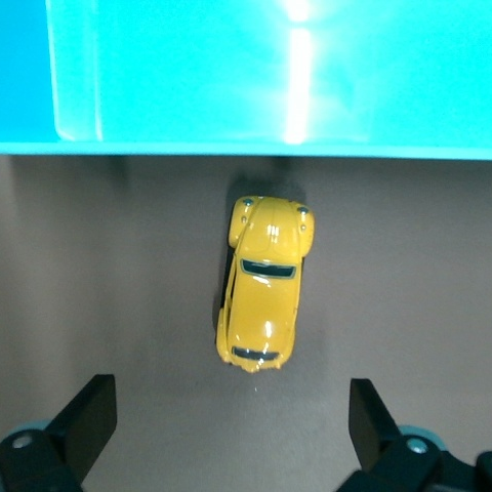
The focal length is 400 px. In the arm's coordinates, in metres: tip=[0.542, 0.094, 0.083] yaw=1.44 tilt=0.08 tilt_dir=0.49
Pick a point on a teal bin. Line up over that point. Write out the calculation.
Teal bin: pixel (456, 79)
Spot straight below the gripper: (234, 346)
Error right in the image ≈ 0.135 m
Error up in the image ≈ 0.147 m
Image right, in the arm's axes = (cos(yaw), sin(yaw)) = (cos(1.44), sin(1.44)) = (0.130, 0.991)
Image up, in the arm's axes = (-sin(yaw), cos(yaw)) = (-0.991, 0.130)
Move = error right × image right + error up × image up = 0.135 × (0.130, 0.991) + 0.147 × (-0.991, 0.130) = (-0.128, 0.153) m
New position = tip + move = (0.542, 0.094) + (-0.128, 0.153) = (0.414, 0.247) m
Distance to move = √((-0.128)² + 0.153²) = 0.199 m
Lined up already (within 0.02 m)? 0.199 ≥ 0.02, so no
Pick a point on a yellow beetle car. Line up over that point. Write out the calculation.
Yellow beetle car: pixel (272, 230)
Spot straight below the gripper: (234, 346)
Error right in the image ≈ 0.023 m
Error up in the image ≈ 0.064 m
Image right, in the arm's axes = (cos(yaw), sin(yaw)) = (cos(1.44), sin(1.44)) = (0.130, 0.991)
Image up, in the arm's axes = (-sin(yaw), cos(yaw)) = (-0.991, 0.130)
Move = error right × image right + error up × image up = 0.023 × (0.130, 0.991) + 0.064 × (-0.991, 0.130) = (-0.060, 0.031) m
New position = tip + move = (0.542, 0.094) + (-0.060, 0.031) = (0.482, 0.125) m
Distance to move = √((-0.060)² + 0.031²) = 0.068 m
Lined up already (within 0.02 m)? 0.068 ≥ 0.02, so no
